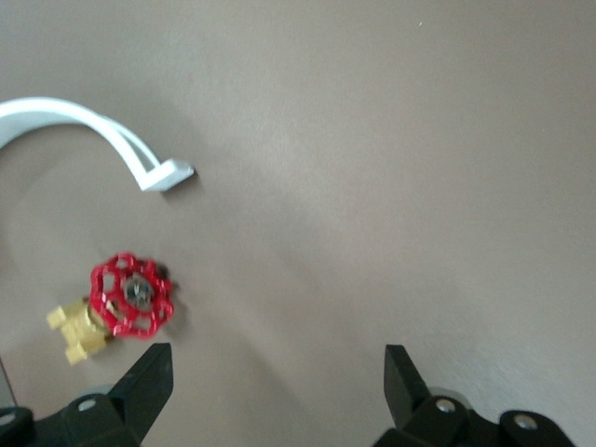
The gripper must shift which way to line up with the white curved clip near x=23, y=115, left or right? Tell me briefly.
Left, judging by the image.
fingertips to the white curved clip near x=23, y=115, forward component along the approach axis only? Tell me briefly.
Something like 0.070 m.
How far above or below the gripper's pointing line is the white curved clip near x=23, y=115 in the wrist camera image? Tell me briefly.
That's 0.126 m up, gripper frame.
